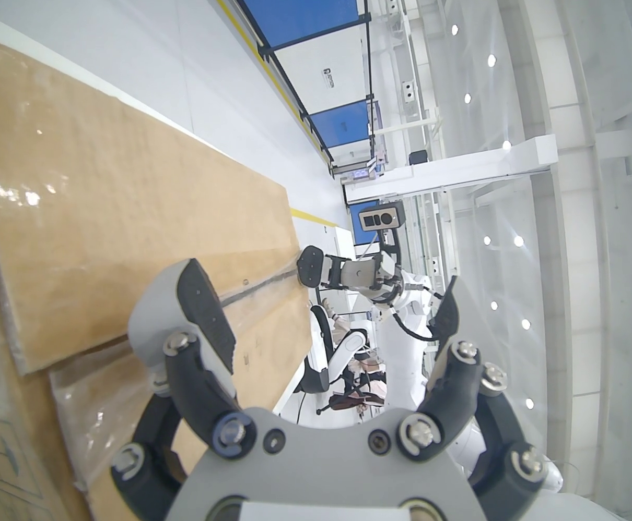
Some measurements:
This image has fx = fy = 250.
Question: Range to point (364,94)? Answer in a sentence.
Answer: From the lens, point (364,94) is about 3.74 m away.

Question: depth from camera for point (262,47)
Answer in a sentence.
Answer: From where the picture was taken, point (262,47) is about 2.60 m away.

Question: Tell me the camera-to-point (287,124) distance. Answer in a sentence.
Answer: From the lens, point (287,124) is about 3.33 m away.

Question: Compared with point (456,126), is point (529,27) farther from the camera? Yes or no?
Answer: No

